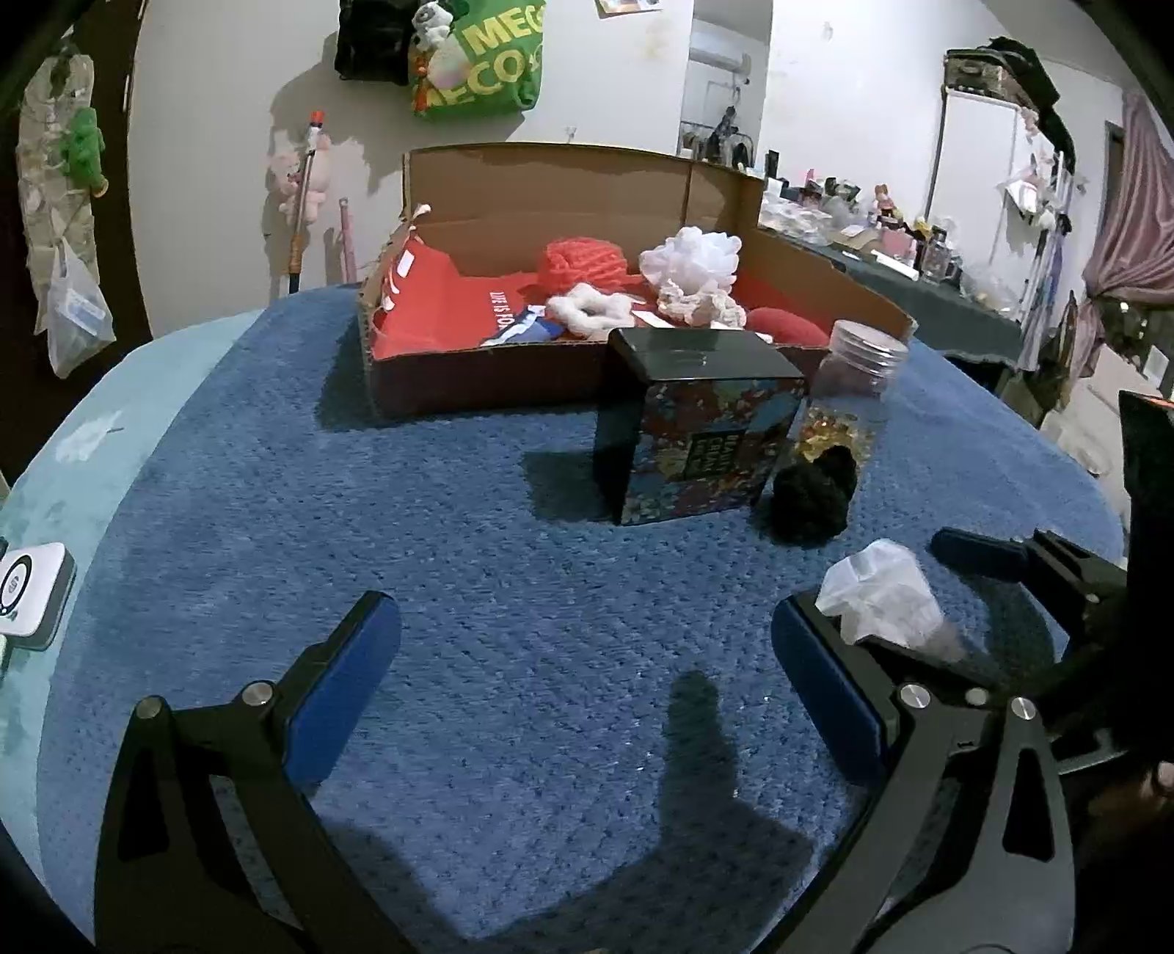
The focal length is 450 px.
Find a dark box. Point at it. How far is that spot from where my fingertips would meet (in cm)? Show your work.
Where the fingertips would meet: at (581, 586), depth ≈ 13.1 cm
Dark box: at (698, 409), depth ≈ 14.7 cm
Ahead = object depth - fingertip depth = 14.7 - 13.1 = 1.6 cm
Right of the fingertips ≈ 3.9 cm
Down from the fingertips ≈ -5.5 cm
Straight-line distance = √(ahead² + right² + down²) = √(1.6² + 3.9² + (-5.5)²) = 6.9 cm
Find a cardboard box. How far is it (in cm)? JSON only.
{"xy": [499, 200], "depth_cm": 37.2}
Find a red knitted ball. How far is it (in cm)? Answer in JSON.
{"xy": [569, 263], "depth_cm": 33.2}
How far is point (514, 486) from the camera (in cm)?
18.5
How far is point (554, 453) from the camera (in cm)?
20.4
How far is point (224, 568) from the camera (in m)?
0.132
